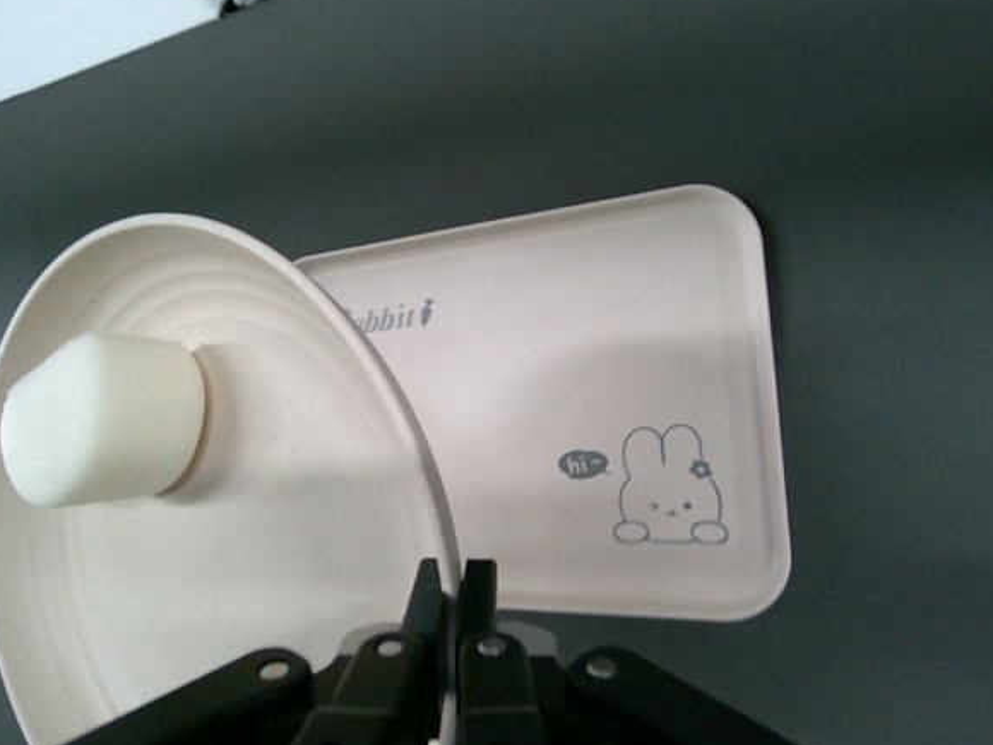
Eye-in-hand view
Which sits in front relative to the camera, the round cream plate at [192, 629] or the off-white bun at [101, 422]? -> The off-white bun
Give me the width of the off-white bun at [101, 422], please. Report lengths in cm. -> 5.6 centimetres
